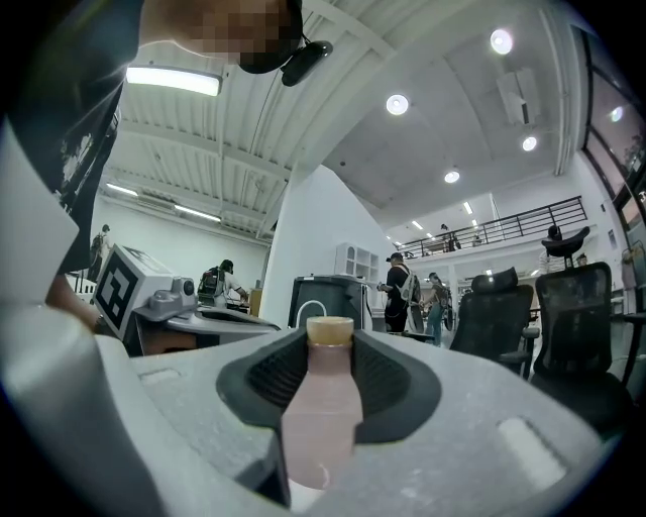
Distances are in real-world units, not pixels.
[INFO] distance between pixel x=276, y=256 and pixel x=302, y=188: 0.9 m
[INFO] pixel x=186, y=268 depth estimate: 3.3 m
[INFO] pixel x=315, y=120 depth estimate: 1.3 m
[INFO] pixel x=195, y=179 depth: 2.3 m
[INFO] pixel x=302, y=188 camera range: 1.7 m
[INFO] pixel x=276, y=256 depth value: 1.4 m
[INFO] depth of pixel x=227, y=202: 3.0 m
